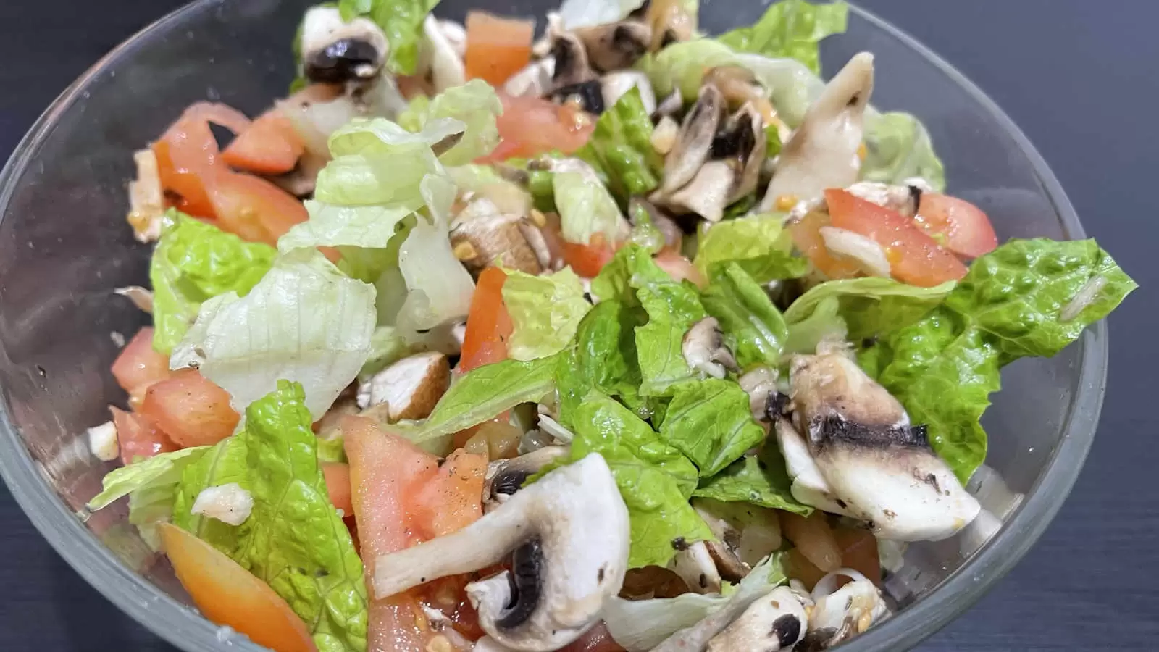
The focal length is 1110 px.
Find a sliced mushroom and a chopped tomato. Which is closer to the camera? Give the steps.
Sliced mushroom: pixel (875, 453), depth ≈ 21.6 cm
Chopped tomato: pixel (895, 240), depth ≈ 25.1 cm
Depths: 21.6 < 25.1
Answer: sliced mushroom
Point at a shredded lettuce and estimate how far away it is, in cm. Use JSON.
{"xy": [994, 337], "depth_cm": 23.9}
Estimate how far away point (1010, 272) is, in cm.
24.1
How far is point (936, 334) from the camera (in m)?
0.24
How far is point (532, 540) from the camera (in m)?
0.19
